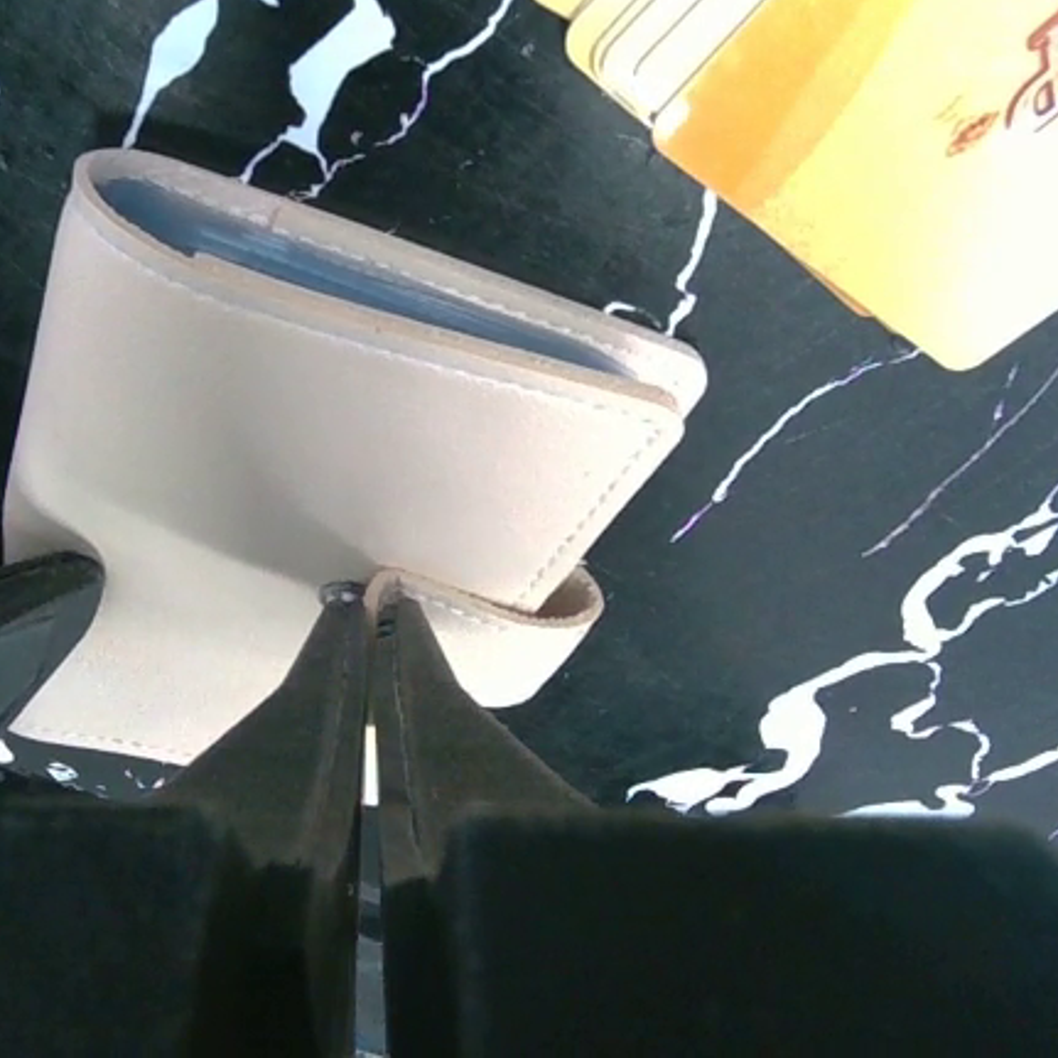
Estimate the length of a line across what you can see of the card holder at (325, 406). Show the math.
Real size ≈ 8.6 cm
Opposite edges: (17, 441), (599, 600)
Apparent size = sqrt((599 - 17)^2 + (600 - 441)^2) = 603 px
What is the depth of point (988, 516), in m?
0.155
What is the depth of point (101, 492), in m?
0.142
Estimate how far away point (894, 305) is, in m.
0.123
